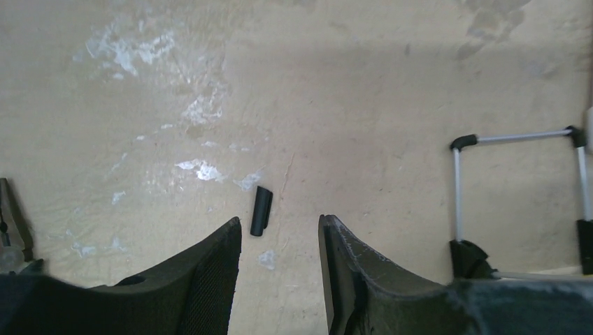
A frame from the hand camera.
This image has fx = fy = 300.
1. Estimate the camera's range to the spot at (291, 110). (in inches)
~10.4 inches
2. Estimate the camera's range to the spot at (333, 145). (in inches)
~10.7 inches
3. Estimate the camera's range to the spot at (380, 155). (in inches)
~11.0 inches
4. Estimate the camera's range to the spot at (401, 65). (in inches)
~11.1 inches
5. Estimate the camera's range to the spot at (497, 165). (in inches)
~11.8 inches
